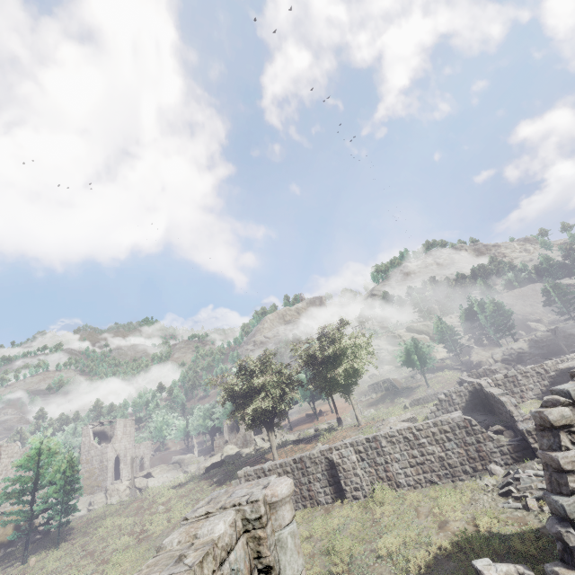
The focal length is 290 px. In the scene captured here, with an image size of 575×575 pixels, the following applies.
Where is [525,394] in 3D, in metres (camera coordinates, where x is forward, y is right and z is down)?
(22.30, 18.43, 8.33)

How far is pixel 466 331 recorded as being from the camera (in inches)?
2933

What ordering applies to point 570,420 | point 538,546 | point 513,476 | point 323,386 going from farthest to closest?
point 323,386, point 513,476, point 538,546, point 570,420

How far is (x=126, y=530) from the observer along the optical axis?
24719 millimetres

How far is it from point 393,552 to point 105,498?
50696 millimetres

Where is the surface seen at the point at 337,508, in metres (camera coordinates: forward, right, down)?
(16.66, 2.89, 12.78)

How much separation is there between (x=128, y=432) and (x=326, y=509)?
51336 millimetres

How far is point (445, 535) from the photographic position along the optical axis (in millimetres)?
11789

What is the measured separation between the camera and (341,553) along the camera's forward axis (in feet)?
40.4

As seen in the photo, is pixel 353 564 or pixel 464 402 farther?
pixel 464 402

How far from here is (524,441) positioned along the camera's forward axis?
14.7 metres

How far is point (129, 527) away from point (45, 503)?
10265 mm

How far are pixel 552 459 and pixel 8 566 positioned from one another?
43.6 m

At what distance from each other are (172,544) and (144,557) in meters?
22.9

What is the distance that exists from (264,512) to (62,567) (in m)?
30.8

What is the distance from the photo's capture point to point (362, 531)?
45.5 feet

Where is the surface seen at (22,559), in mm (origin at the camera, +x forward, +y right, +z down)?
(25328, -23310, 23943)

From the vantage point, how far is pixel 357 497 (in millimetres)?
16578

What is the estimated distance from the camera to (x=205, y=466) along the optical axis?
44.5m

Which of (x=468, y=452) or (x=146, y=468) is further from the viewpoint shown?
(x=146, y=468)

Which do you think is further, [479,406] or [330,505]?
[479,406]

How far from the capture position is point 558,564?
7363mm

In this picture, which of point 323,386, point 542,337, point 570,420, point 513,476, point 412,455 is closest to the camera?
point 570,420
